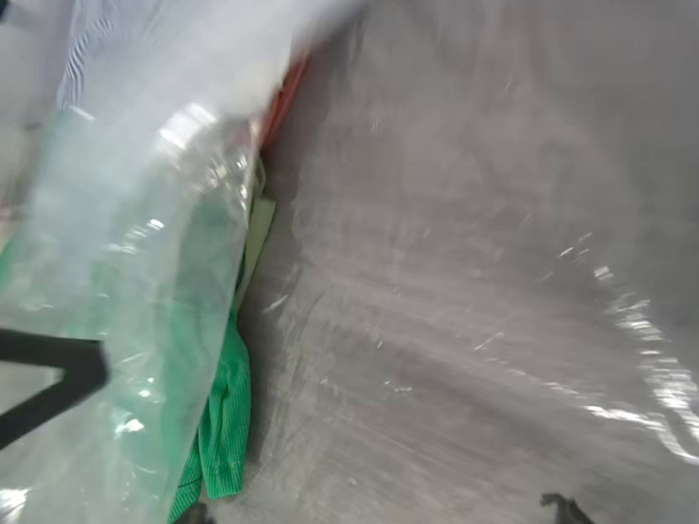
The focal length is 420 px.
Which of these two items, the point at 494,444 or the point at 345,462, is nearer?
the point at 494,444

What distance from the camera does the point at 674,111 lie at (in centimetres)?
16.5

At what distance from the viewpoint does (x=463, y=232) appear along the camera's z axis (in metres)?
0.212

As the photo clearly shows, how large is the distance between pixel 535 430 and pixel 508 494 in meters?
0.029

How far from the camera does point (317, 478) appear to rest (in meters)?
0.240

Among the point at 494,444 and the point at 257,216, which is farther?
the point at 257,216

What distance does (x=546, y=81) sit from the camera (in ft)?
0.656

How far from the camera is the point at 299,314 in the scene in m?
0.269

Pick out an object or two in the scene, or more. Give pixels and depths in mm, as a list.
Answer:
- green ribbed garment (226, 424): 258 mm

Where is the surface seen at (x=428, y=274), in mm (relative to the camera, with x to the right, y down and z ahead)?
(42, 6, 220)

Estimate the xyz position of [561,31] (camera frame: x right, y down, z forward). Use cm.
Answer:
(10.4, -10.5, 20.0)

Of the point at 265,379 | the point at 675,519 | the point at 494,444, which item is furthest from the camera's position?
the point at 265,379

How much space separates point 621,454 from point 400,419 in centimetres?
10.2

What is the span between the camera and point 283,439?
26.0 centimetres

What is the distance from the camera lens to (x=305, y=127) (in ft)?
0.964

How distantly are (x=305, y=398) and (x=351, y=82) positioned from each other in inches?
7.29

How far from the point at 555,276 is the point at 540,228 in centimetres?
2.3

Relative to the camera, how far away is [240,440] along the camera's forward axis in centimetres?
26.1
